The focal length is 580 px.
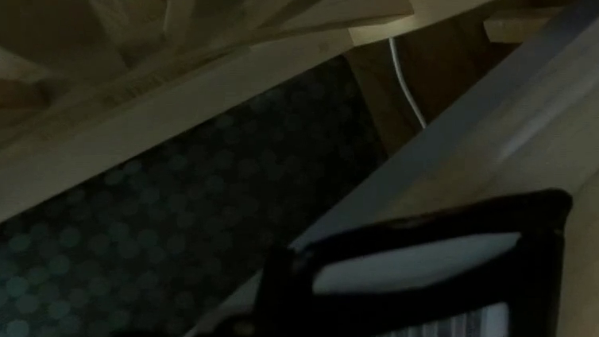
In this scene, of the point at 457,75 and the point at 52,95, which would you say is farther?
the point at 457,75

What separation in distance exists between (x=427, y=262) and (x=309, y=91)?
0.373 metres

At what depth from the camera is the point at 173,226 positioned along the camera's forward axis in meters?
0.455

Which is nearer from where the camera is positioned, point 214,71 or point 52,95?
point 52,95

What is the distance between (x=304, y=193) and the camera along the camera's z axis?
19.64 inches

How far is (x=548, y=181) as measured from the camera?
7.01 inches

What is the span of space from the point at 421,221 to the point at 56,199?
0.352m

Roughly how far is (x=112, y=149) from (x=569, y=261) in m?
0.354

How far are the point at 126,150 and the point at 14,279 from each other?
118 mm

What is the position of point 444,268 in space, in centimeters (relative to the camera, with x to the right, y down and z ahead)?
(3.6, 2.5, 14.1)

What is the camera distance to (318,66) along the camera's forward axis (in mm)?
509

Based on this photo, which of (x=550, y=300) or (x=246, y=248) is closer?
(x=550, y=300)

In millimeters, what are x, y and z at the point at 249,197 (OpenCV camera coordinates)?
(-40, 24, 479)

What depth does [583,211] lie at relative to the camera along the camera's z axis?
0.183 metres

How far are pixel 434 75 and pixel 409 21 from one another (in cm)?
67.9

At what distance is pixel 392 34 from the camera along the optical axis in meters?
0.460

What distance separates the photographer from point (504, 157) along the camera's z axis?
0.175 metres

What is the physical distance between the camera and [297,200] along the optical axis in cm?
49.6

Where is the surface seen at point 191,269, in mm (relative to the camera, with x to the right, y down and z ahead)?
(-84, 79, 462)

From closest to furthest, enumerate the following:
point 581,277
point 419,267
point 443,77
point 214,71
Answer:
point 419,267 → point 581,277 → point 214,71 → point 443,77

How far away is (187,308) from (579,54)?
0.356 meters

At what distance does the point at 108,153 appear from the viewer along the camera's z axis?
1.473ft

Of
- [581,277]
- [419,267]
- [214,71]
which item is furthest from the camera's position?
[214,71]
